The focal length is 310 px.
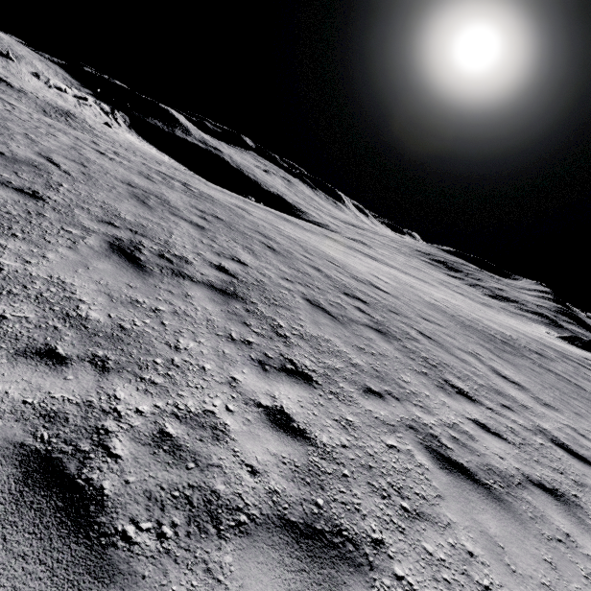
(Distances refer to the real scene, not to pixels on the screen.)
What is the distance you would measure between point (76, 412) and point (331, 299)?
6.53 m

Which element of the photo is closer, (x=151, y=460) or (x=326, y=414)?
(x=151, y=460)

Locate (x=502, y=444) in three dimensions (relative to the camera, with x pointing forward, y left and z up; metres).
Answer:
(5.03, -3.41, -2.46)

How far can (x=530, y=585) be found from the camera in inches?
106

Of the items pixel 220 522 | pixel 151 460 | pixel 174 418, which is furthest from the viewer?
pixel 174 418

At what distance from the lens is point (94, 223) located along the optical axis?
5793 millimetres

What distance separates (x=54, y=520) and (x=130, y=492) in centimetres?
41

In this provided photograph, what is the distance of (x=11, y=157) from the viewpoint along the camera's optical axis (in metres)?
6.88

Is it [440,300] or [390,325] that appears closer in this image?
[390,325]

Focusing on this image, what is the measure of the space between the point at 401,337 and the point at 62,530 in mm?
7562

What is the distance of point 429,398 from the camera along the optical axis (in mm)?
5483

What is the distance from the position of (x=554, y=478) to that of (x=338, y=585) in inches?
183

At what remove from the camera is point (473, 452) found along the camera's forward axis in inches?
174

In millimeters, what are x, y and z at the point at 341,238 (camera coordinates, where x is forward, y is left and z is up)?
(67798, -10095, 12569)

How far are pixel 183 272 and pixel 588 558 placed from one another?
663 centimetres

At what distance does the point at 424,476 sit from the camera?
11.4 ft

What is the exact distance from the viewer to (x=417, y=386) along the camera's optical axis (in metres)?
5.75

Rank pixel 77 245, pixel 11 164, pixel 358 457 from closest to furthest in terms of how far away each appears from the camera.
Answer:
pixel 358 457 → pixel 77 245 → pixel 11 164

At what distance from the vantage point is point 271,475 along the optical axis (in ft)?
8.62

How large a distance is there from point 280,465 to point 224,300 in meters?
3.17

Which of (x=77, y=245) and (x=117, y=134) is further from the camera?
(x=117, y=134)

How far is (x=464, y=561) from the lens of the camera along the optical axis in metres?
2.65

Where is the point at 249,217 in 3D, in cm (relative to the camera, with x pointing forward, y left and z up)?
(1512, 223, 384)
